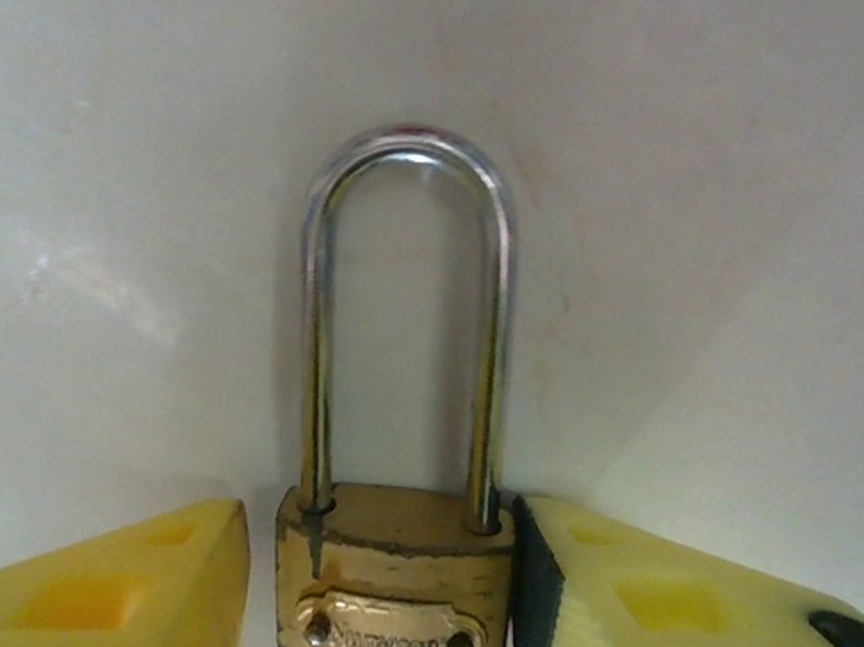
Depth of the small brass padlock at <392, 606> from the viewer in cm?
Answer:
8 cm
